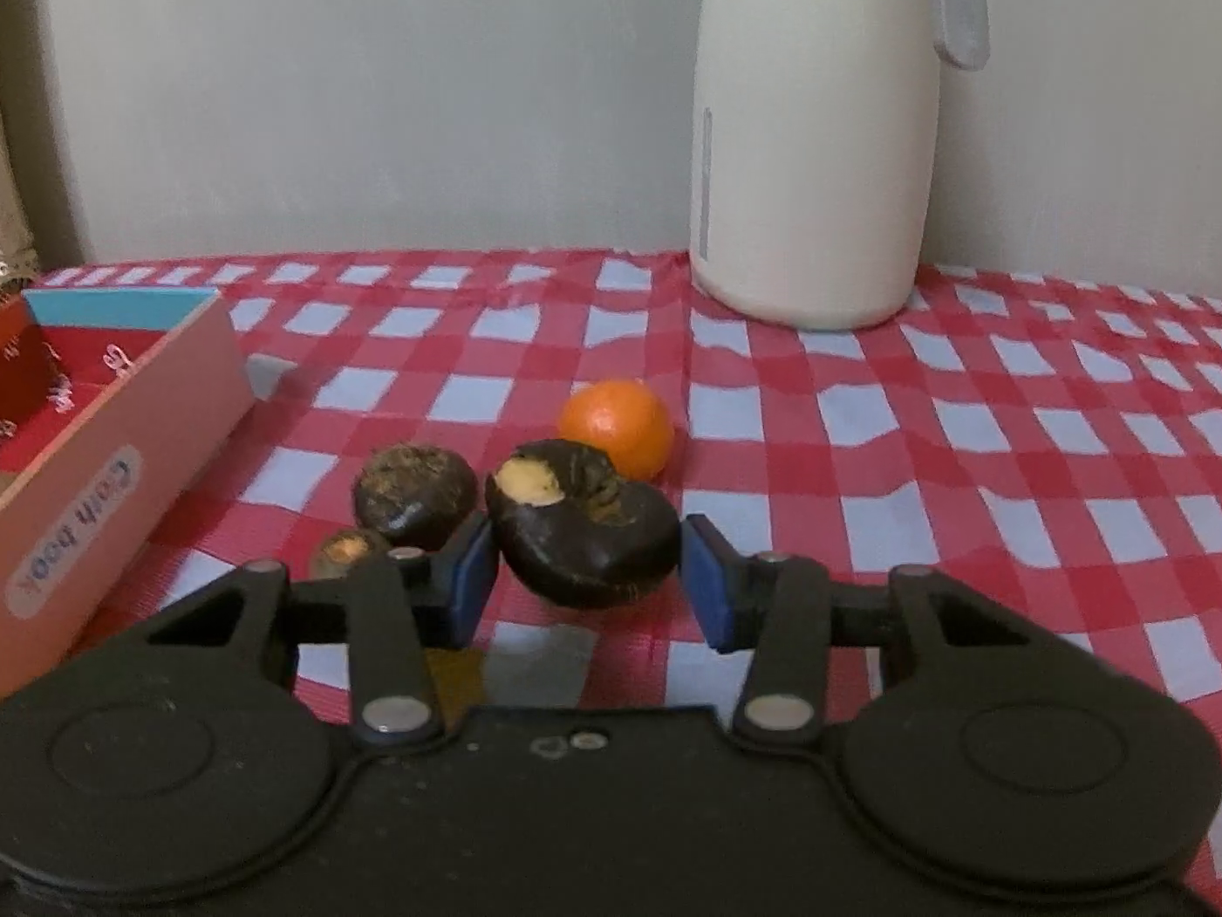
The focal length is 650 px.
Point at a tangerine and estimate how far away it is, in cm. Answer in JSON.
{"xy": [617, 427], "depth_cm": 20.4}
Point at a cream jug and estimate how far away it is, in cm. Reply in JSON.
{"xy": [815, 133], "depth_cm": 26.5}
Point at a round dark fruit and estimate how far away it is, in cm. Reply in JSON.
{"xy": [414, 493], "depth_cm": 19.1}
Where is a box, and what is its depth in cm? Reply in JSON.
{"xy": [85, 482], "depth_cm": 16.3}
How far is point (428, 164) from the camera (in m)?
0.439
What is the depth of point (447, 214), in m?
0.457
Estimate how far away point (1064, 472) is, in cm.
21.2
